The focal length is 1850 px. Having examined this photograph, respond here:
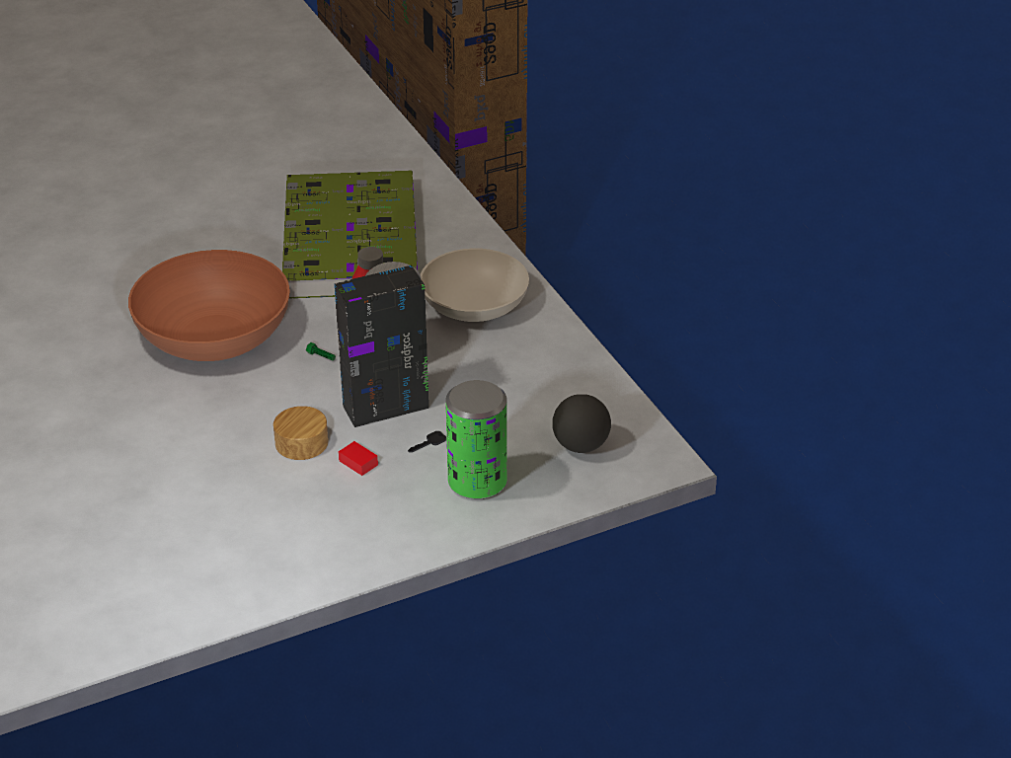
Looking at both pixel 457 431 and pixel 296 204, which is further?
pixel 296 204

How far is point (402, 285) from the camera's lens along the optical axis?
6.746 feet

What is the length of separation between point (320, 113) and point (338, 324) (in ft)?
2.30

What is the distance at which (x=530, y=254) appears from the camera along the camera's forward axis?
4088 mm

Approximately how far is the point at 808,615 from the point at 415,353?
1344mm

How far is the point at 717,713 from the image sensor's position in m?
3.04

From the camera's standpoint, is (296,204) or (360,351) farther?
(296,204)

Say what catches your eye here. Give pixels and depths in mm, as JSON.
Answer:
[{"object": "bowl", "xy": [209, 304], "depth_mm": 2319}, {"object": "bolt", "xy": [319, 351], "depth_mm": 2241}]

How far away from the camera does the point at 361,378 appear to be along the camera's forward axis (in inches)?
82.76

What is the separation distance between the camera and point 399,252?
7.788 ft

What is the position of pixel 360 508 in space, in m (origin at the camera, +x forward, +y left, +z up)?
(2.032, 0.159, -0.142)

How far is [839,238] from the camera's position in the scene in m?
4.13

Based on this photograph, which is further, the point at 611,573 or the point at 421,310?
the point at 611,573

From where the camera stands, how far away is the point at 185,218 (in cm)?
248.7

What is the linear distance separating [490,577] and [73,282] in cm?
116.1

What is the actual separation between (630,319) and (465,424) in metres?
1.95

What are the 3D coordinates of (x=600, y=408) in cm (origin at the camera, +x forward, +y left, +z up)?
(207.5, -10.7, -3.3)

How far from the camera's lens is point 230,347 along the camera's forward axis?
218.1cm
